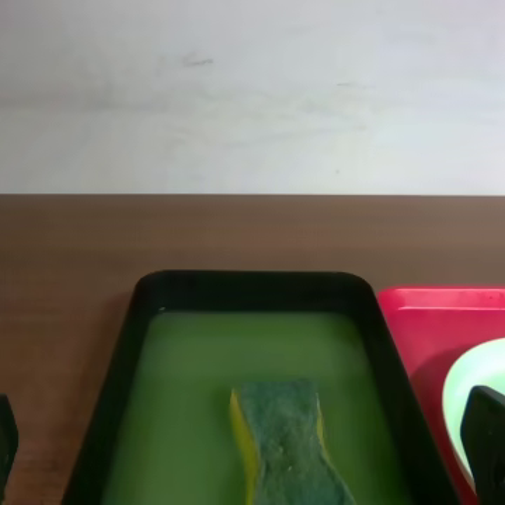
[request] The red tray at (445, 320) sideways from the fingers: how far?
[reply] 17.1 cm right
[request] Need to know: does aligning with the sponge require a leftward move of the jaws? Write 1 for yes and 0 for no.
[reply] 0
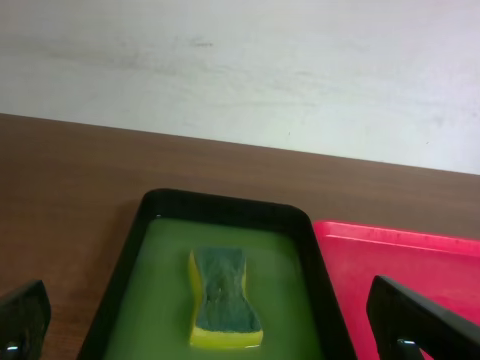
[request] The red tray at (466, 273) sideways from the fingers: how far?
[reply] 29.9 cm right
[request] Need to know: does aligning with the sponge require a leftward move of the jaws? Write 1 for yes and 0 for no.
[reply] 0
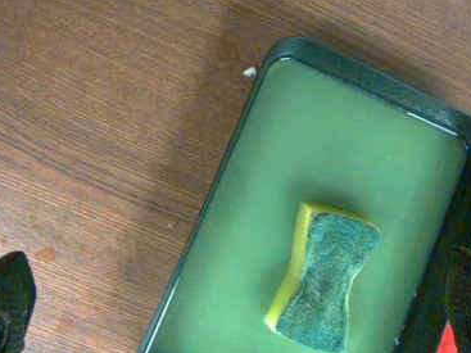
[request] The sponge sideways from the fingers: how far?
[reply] 6.5 cm right
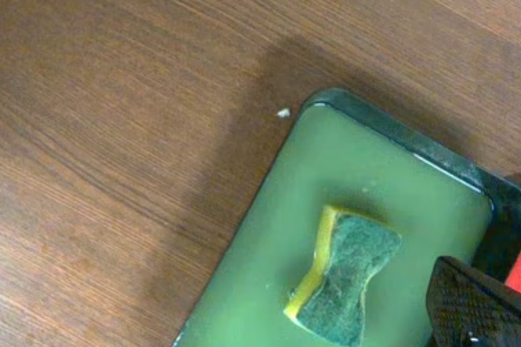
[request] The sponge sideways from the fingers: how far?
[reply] 10.7 cm right
